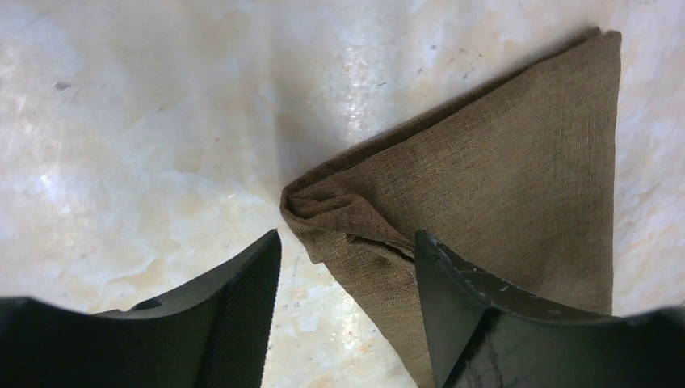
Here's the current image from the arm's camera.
<question>I need to line up with the cloth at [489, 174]. How far sideways in metres? Format: JSON Positive means right.</question>
<answer>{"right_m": 0.081}</answer>
<question>What is the depth gap between the gripper fingertips and the cloth, along the approach direction only in metres? Format: JSON</question>
<answer>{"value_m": 0.057}</answer>
